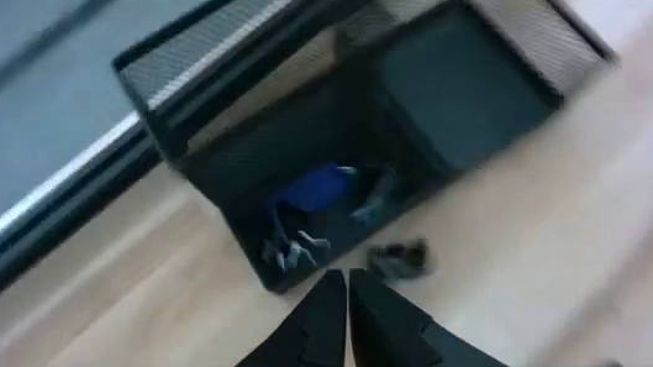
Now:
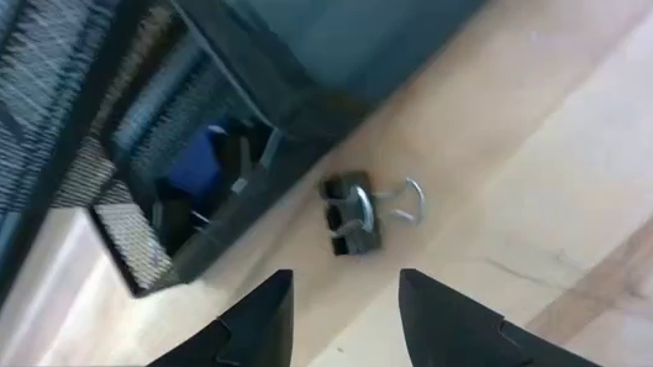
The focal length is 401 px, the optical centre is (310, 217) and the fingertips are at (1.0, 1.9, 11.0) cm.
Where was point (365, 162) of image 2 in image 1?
[427, 231]
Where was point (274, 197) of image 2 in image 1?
[373, 231]
